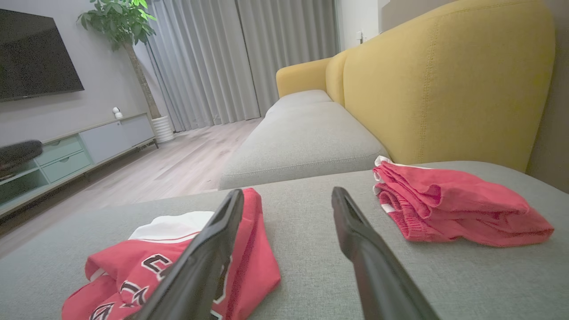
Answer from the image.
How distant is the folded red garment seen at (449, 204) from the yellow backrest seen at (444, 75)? 0.39 m.
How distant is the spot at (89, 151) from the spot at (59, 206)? 0.60 m.
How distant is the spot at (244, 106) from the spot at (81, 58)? 2.17 m.
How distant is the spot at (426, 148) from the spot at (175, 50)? 4.14 m.
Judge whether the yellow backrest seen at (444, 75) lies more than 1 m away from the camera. No.
